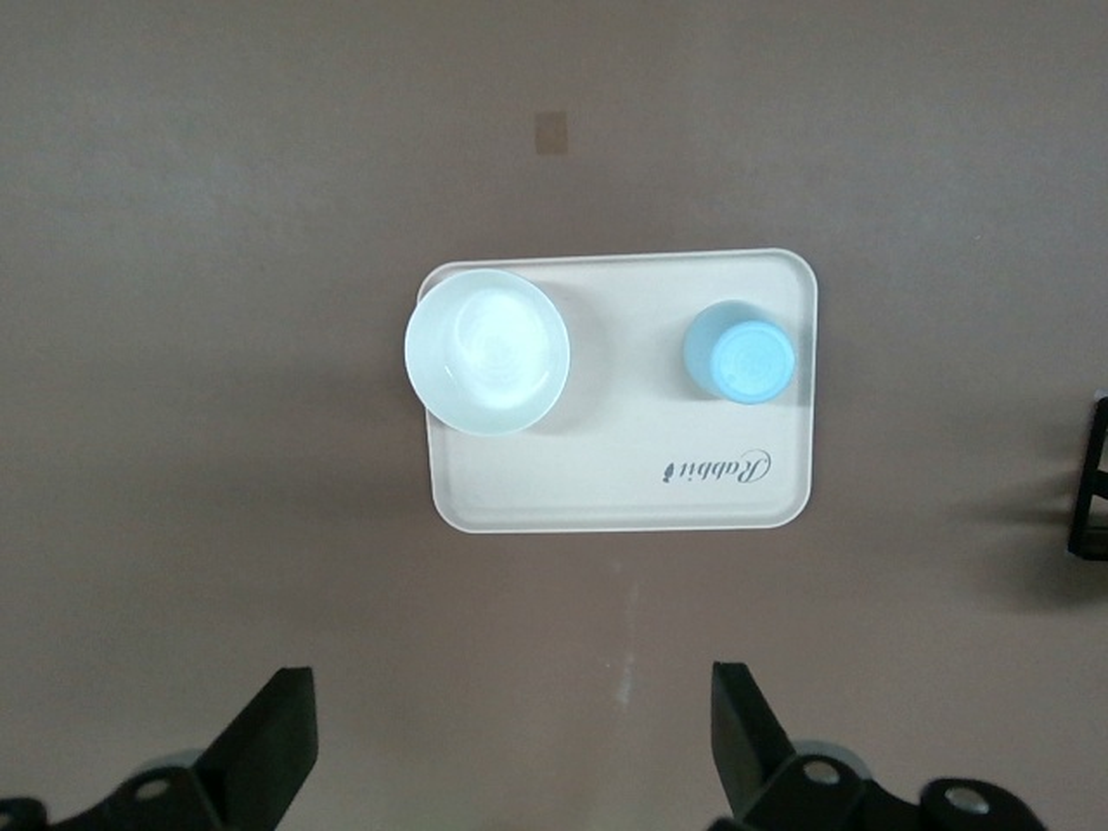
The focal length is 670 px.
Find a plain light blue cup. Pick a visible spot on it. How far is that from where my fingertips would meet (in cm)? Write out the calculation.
Where the fingertips would meet: pixel (517, 676), depth ≈ 16.4 cm
Plain light blue cup: pixel (740, 359), depth ≈ 42.7 cm
Ahead = object depth - fingertip depth = 42.7 - 16.4 = 26.3 cm
Right of the fingertips ≈ 12.5 cm
Down from the fingertips ≈ -10.3 cm
Straight-line distance = √(ahead² + right² + down²) = √(26.3² + 12.5² + (-10.3)²) = 30.9 cm
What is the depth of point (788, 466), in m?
0.540
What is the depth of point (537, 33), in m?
0.487
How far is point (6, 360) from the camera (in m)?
0.564
